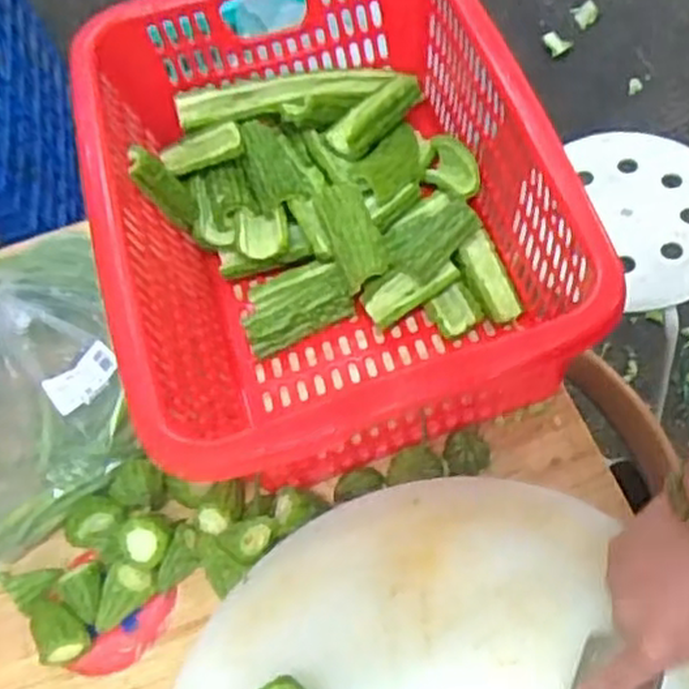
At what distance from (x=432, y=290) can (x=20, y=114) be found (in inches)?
50.40

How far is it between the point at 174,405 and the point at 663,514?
31.9 centimetres

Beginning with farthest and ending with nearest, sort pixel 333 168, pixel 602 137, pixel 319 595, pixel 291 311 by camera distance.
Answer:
pixel 602 137
pixel 333 168
pixel 291 311
pixel 319 595

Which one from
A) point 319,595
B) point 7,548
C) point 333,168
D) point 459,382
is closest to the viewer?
point 459,382

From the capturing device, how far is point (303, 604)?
0.56 m

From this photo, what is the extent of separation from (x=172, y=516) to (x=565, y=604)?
302 mm

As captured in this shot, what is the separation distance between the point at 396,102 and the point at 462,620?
452 mm

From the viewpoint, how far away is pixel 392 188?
0.73 m

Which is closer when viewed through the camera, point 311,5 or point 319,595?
point 319,595

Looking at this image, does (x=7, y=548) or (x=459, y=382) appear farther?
(x=7, y=548)

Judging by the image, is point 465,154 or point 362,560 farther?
point 465,154

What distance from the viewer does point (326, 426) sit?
1.625 ft

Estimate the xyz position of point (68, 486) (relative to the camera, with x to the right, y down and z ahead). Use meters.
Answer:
(-0.193, 0.104, 0.636)

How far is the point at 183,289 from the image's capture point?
69.4cm

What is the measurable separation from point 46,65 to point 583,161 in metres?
1.22

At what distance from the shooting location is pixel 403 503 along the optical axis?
585 mm

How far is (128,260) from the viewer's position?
24.34 inches

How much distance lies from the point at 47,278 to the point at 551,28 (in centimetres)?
206.6

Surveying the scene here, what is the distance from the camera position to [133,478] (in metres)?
0.62

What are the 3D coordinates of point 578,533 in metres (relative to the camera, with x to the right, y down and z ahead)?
(0.161, 0.128, 0.540)

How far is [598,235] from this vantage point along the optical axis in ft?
1.70

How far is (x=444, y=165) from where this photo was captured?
30.34 inches

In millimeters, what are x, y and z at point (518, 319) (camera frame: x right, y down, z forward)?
(148, -21, 680)
